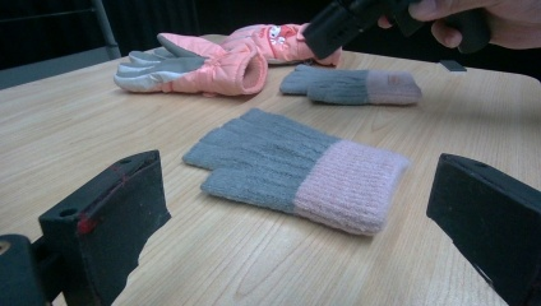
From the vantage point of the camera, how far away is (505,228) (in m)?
0.065

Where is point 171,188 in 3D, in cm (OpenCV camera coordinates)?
(-7.2, 2.5, 20.1)

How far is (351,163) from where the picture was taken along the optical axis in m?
0.187

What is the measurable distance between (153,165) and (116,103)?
0.965 feet

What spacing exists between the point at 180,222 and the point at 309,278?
0.086m

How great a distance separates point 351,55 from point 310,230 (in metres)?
0.378

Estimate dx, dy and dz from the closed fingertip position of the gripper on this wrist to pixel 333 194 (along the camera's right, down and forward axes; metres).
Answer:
(0.028, 0.017, 0.052)

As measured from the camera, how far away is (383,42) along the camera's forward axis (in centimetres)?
48.3

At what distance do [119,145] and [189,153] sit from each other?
0.258 ft

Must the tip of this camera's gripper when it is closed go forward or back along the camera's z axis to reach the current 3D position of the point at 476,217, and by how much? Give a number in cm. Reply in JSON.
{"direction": "back", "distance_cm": 4.1}

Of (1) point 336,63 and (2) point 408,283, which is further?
(1) point 336,63

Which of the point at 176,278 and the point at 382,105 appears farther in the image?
the point at 382,105

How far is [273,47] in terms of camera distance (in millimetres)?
401

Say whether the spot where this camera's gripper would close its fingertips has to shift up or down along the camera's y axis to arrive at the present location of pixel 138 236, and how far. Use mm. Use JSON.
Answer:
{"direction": "down", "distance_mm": 17}

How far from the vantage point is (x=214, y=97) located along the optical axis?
334 millimetres

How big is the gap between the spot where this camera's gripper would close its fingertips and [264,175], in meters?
0.079

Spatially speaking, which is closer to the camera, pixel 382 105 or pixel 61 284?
pixel 61 284

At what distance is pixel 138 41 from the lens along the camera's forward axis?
36.73 inches

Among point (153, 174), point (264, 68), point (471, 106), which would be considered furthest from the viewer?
point (264, 68)

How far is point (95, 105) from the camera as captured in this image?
13.14 inches

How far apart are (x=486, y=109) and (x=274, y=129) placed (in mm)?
223

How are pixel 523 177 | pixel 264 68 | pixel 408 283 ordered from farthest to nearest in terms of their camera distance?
pixel 264 68 > pixel 523 177 > pixel 408 283

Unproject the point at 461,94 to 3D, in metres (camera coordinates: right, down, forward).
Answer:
(0.217, -0.066, 0.312)

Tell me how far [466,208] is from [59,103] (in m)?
0.420

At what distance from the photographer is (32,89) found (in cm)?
38.9

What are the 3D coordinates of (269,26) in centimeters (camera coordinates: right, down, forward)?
(-0.1, -19.8, 43.0)

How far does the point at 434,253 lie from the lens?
5.83 inches
